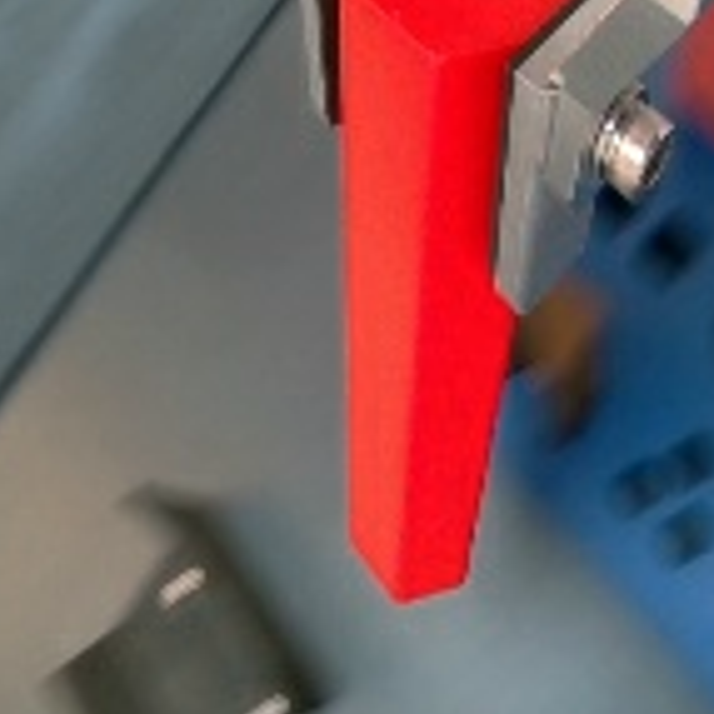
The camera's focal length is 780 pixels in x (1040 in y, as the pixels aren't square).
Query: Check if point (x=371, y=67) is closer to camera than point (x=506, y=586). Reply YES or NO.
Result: YES
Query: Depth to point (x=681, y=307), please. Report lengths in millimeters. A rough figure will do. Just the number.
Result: 370
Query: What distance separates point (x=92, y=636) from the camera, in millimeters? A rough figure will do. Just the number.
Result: 490
